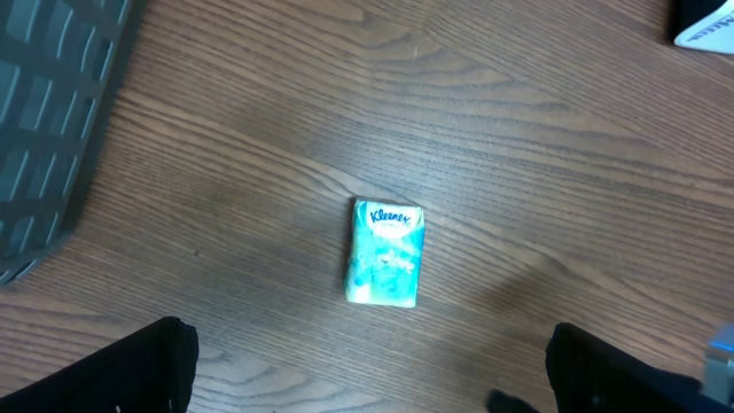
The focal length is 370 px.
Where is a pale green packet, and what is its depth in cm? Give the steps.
Position in the image: (388, 224)
Opposite edges: (380, 304), (390, 204)
Apparent size = √((390 - 380)² + (304 - 204)²) = 100 px
Physical size ≈ 7.2 cm
Distance from the camera = focal length × physical size / apparent size = 370 × 7.2 / 100 = 26.6 cm
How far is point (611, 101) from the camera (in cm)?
31.6
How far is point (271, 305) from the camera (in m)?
0.289
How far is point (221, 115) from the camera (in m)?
0.276
